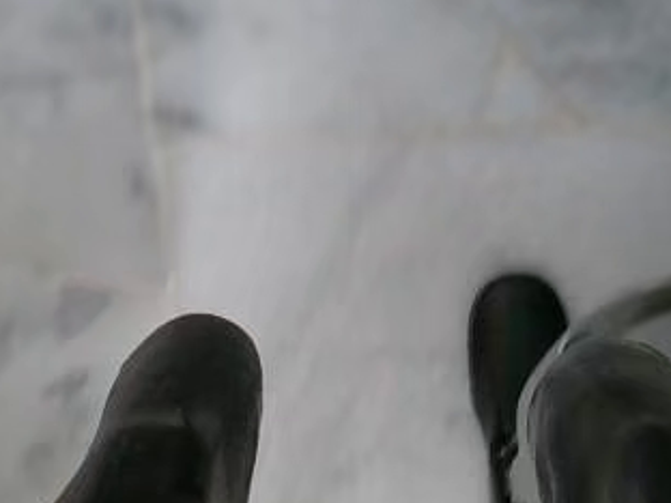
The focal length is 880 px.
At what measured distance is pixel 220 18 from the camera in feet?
2.102

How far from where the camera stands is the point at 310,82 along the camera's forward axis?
0.634 m

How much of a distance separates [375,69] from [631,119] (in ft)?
0.585

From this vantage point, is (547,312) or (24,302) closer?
(547,312)

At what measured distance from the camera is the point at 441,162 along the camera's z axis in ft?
2.047

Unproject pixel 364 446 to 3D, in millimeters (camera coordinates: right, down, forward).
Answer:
(20, 144, 636)

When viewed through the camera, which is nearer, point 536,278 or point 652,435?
point 652,435

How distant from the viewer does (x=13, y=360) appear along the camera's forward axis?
2.181ft

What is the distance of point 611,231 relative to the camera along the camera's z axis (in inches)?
24.07

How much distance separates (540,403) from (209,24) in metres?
0.578

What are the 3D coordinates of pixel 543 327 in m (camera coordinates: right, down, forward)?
(0.139, 0.052, 0.592)

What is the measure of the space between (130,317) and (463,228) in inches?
9.98

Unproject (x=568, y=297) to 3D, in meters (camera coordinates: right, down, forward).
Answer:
(0.162, 0.033, 0.616)

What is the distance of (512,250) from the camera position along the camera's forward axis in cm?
61.9

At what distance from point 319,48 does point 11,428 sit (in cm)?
36.8

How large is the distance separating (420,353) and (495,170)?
0.139 m

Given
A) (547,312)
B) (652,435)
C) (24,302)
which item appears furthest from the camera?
(24,302)

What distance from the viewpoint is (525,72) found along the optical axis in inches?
24.29

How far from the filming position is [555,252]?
0.615 metres

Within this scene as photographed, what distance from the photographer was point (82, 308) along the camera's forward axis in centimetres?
65.6

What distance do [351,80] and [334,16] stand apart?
4.6 centimetres

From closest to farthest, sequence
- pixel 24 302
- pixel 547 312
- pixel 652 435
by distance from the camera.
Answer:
pixel 652 435 → pixel 547 312 → pixel 24 302
